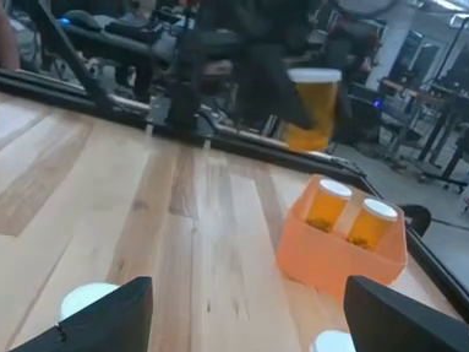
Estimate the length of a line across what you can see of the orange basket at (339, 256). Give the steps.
Physical size ≈ 12.3 cm
Edge pixels: (287, 218), (403, 267)
Apparent size = √((403 - 287)² + (267 - 218)²) = 126 px
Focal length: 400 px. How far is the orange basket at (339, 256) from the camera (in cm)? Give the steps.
Distance = focal length · physical size / apparent size = 400 · 12.3 / 126 = 39.0 cm
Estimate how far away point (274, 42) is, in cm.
34.2
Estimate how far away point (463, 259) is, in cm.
348.6
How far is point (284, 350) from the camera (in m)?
0.337
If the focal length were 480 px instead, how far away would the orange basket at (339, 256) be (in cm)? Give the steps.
Distance = focal length · physical size / apparent size = 480 · 12.3 / 126 = 46.9 cm
